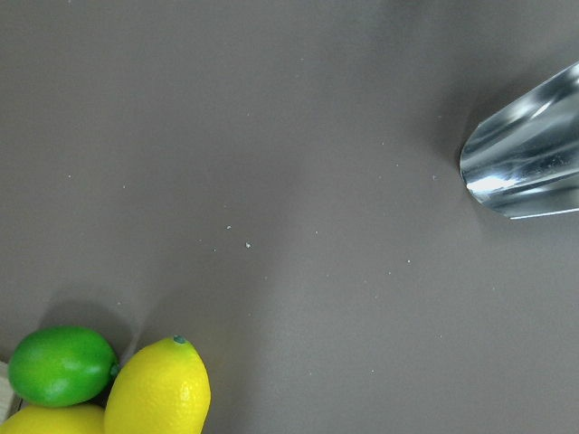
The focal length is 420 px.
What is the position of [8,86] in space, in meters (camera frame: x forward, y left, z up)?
(0.305, 0.207, 0.095)

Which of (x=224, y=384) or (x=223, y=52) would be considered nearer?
(x=223, y=52)

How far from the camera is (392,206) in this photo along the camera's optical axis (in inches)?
11.91

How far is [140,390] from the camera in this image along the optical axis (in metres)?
0.26

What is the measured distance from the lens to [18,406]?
12.58 inches

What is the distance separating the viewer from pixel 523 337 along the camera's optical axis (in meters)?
0.31

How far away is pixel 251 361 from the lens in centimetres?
31.7

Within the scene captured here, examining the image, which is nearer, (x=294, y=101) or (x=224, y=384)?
(x=294, y=101)

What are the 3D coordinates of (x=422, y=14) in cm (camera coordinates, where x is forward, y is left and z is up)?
(29.1, -9.1, 14.0)

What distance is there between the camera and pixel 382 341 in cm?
31.1

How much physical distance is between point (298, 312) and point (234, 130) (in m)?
0.14

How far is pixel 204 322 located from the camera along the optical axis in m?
0.32

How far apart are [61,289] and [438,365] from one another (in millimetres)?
290

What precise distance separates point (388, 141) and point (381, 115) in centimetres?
1.9

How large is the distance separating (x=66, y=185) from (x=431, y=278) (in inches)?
10.93

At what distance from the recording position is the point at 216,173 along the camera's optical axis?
1.002 ft

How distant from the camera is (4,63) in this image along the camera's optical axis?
0.30 m

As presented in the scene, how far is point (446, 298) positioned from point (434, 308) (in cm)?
1.1

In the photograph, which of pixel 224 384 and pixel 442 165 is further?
pixel 224 384

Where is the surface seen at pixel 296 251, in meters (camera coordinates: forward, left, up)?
(0.308, -0.004, -0.027)

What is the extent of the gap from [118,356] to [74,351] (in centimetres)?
4.5
